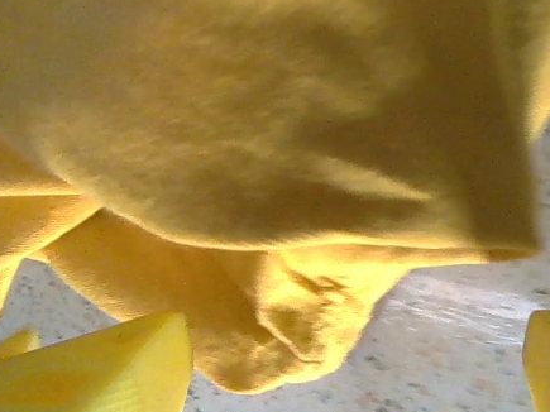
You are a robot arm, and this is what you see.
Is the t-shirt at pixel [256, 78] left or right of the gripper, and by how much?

0.8 in to the left.

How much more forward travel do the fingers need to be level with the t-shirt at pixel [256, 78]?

1.0 in.

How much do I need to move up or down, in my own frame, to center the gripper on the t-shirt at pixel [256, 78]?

1.7 in up.

